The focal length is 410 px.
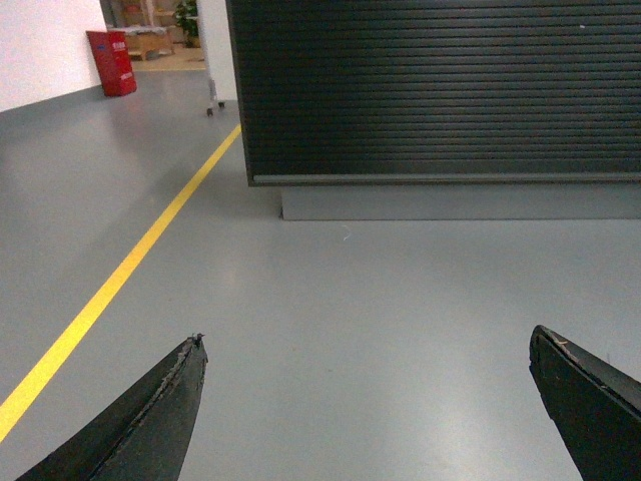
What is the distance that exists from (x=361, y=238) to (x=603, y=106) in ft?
2.535

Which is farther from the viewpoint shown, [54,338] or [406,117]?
[406,117]

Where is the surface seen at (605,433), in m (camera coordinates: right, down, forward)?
(0.052, 0.036, 0.076)

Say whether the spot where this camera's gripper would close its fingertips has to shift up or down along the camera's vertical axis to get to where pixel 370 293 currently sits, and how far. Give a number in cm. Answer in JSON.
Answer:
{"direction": "down", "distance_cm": 9.2}

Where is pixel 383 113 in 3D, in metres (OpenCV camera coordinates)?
(0.147, -0.378, 1.130)

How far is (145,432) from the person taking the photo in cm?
7.3

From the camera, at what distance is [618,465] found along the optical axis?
74mm

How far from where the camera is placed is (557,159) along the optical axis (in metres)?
1.186

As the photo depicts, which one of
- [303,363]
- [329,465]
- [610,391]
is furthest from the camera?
[303,363]

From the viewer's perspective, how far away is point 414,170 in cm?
121.0

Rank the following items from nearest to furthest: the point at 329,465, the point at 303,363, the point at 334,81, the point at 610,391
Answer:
the point at 610,391 < the point at 329,465 < the point at 303,363 < the point at 334,81

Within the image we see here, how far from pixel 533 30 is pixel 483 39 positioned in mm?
126

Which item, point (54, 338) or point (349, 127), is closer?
point (54, 338)

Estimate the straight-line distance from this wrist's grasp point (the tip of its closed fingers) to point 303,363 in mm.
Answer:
758

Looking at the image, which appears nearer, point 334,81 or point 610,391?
point 610,391

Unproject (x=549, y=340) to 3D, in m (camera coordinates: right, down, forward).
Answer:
(0.050, 0.021, 0.091)

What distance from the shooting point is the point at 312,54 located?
1.060 metres

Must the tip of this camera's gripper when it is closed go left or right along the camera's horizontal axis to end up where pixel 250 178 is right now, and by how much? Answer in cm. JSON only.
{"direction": "left", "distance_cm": 25.5}

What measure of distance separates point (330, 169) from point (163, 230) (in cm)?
58.0

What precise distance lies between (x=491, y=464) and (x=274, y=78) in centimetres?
101.7

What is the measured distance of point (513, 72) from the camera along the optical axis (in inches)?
42.21

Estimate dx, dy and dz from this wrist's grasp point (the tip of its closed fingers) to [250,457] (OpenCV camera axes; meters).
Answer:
(-0.139, 0.322, 0.554)

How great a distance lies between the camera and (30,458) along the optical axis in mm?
656

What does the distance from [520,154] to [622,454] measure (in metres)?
1.258

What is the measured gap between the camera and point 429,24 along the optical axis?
40.18 inches

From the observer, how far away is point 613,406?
0.240 ft

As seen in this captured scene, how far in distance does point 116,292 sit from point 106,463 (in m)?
1.096
